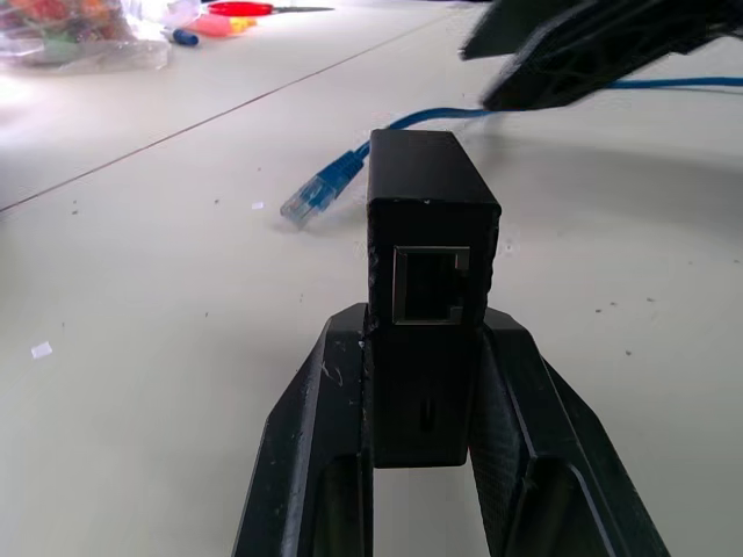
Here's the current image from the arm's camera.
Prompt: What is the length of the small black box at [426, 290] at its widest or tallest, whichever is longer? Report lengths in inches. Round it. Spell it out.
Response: Three inches

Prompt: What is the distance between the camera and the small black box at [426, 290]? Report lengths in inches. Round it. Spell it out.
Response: Three inches

